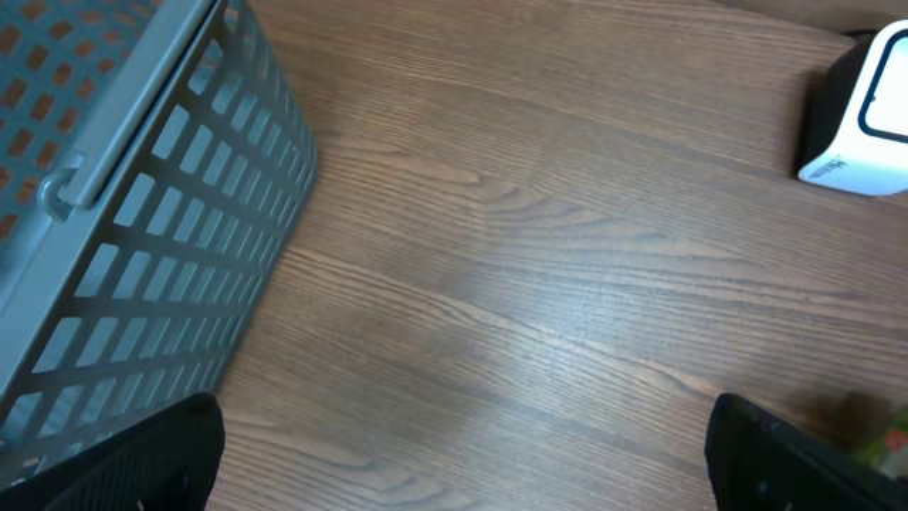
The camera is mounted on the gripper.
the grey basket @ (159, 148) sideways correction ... 14.1 centimetres left
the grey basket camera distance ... 21.9 centimetres
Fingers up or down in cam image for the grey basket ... up
